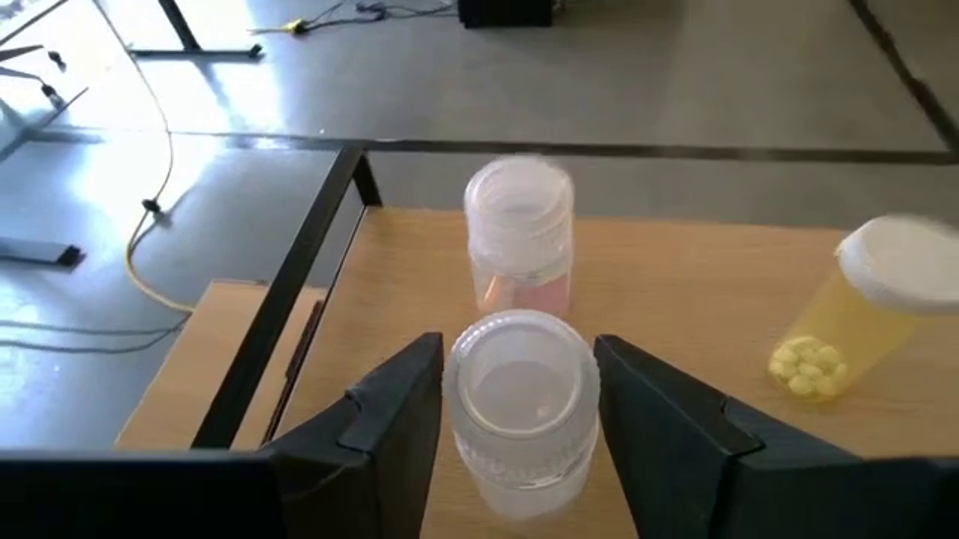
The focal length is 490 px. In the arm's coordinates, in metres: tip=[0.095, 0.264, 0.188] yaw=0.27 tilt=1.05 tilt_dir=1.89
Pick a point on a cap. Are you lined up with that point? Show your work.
Cap: pixel (468, 434)
Where the gripper would land, going straight down: (527, 358)
Error right in the picture ~ -0.013 m
Error up in the picture ~ -0.018 m
Picture right, in the arm's axes = (cos(yaw), sin(yaw)) = (cos(0.27), sin(0.27)) = (0.964, 0.267)
Picture up, in the arm's axes = (-sin(yaw), cos(yaw)) = (-0.267, 0.964)
Move = error right * picture right + error up * picture up = -0.013 * (0.964, 0.267) + (-0.018) * (-0.267, 0.964) = (-0.008, -0.021) m
Target = tip + move = (0.095, 0.264) + (-0.008, -0.021) = (0.087, 0.243) m
Distance to move = sqrt((-0.008)**2 + (-0.021)**2) = 0.022 m
Lined up (within 0.02 m)? 0.022 >= 0.02, so no
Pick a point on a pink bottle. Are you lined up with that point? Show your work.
Pink bottle: pixel (519, 232)
Where the gripper would land, going straight down: (527, 358)
Error right in the picture ~ 0.000 m
Error up in the picture ~ 0.041 m
Picture right, in the arm's axes = (cos(yaw), sin(yaw)) = (cos(0.27), sin(0.27)) = (0.964, 0.267)
Picture up, in the arm's axes = (-sin(yaw), cos(yaw)) = (-0.267, 0.964)
Move = error right * picture right + error up * picture up = 0.000 * (0.964, 0.267) + 0.041 * (-0.267, 0.964) = (-0.011, 0.040) m
Target = tip + move = (0.095, 0.264) + (-0.011, 0.040) = (0.084, 0.304) m
Distance to move = sqrt((-0.011)**2 + 0.040**2) = 0.041 m
Lined up (within 0.02 m)? 0.041 >= 0.02, so no
